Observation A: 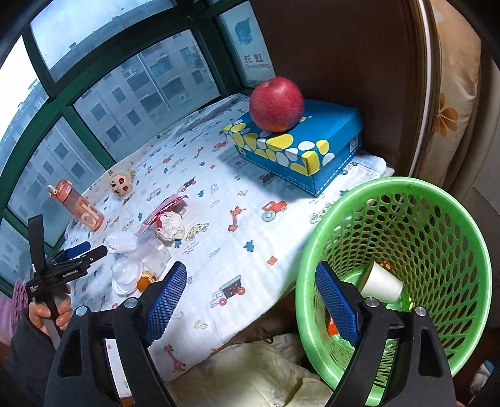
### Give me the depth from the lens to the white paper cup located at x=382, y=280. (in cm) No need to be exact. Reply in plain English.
The depth is 28cm.

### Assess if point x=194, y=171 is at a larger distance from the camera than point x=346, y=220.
Yes.

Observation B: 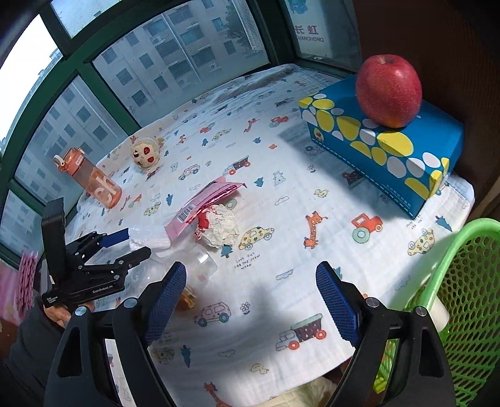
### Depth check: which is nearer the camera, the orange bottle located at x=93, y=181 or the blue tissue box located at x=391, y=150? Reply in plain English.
It looks like the blue tissue box is nearer.

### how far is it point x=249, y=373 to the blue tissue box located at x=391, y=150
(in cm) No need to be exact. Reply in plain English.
approx 28cm

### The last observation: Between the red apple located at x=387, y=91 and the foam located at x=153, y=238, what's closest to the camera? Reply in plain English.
The red apple is the nearer one.

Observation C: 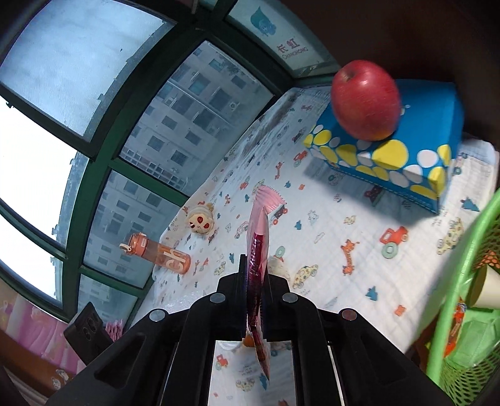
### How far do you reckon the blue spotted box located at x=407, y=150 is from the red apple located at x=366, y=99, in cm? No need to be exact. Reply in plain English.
Around 6cm, point to point.

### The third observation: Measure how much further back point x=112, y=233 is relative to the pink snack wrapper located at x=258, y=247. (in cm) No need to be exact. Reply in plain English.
Something like 62cm.

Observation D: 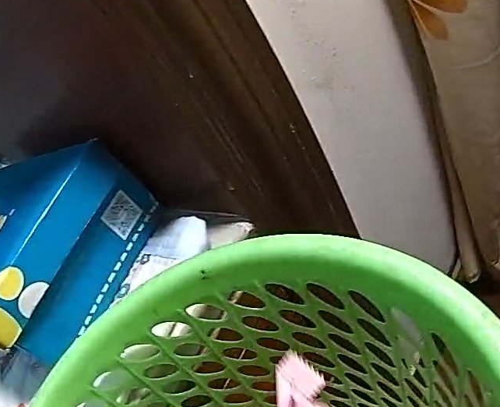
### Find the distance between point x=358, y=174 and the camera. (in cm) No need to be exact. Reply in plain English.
That's 48cm.

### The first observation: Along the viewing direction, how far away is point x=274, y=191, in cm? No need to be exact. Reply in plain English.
33cm from the camera.

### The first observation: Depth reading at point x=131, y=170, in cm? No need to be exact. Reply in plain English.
It's roughly 64cm from the lens.

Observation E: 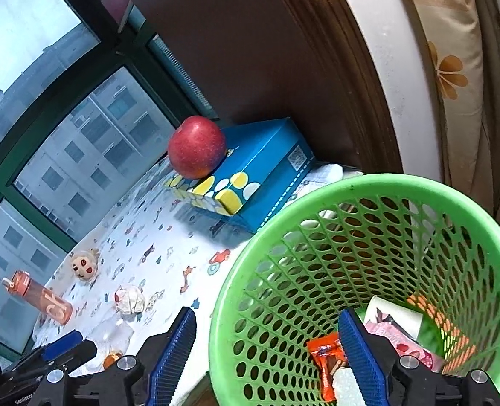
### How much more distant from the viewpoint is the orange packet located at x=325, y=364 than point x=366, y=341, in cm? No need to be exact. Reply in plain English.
Close to 22cm.

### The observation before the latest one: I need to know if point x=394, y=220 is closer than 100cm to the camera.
Yes.

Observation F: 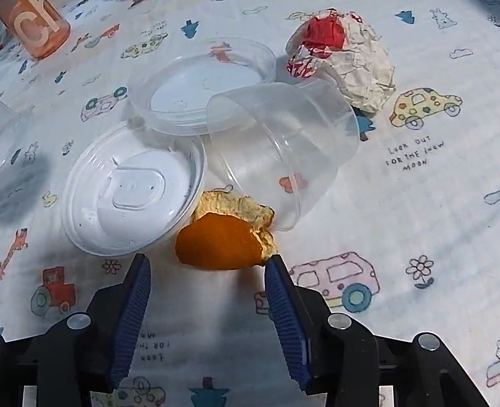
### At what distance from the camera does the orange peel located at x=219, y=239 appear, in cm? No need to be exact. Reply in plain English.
13cm from the camera.

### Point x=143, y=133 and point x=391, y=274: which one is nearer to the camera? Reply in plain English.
The nearer one is point x=391, y=274.

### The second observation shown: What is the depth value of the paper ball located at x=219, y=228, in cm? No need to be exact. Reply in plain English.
The camera is 24cm from the paper ball located at x=219, y=228.

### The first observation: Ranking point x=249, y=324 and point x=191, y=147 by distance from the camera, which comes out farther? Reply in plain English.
Point x=191, y=147 lies farther out.

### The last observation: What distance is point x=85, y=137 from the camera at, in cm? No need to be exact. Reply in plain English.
Its depth is about 22cm.

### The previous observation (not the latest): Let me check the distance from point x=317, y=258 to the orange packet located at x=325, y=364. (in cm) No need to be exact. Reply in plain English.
roughly 15cm

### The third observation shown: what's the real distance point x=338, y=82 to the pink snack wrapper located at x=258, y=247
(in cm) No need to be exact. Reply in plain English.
Approximately 19cm.

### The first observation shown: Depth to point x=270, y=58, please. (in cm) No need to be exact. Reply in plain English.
Roughly 32cm.

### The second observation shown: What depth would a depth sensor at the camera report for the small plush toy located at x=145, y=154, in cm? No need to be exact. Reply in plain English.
42cm from the camera.

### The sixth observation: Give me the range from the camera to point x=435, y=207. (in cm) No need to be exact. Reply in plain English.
Its depth is about 13cm.

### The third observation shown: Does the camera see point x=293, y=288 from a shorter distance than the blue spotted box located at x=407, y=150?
No.

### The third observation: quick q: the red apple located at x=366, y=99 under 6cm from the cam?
No.

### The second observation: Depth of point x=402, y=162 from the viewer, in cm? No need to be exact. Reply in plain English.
Roughly 14cm from the viewpoint.

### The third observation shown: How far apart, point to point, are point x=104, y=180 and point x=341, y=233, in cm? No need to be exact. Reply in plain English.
About 78cm apart.

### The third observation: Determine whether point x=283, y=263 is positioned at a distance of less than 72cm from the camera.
Yes.

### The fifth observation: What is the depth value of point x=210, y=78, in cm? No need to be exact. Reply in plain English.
It's 42cm away.

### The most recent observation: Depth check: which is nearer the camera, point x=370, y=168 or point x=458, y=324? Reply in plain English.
That's point x=458, y=324.

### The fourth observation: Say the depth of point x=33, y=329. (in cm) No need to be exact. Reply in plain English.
29cm from the camera.

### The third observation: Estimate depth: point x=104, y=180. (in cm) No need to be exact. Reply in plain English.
Close to 59cm.

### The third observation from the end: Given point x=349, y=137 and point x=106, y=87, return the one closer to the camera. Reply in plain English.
The closer one is point x=106, y=87.

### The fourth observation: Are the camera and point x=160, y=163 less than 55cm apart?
Yes.

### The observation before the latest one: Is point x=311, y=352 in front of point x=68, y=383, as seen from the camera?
No.

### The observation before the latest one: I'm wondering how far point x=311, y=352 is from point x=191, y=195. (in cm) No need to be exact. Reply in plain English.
I get 28cm.

